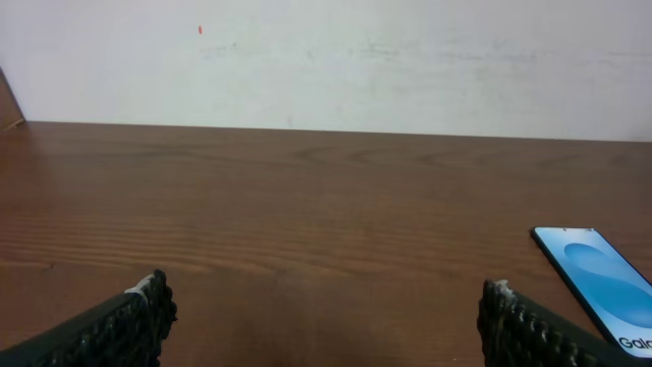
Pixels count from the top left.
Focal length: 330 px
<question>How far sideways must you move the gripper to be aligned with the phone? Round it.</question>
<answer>10 inches to the right</answer>
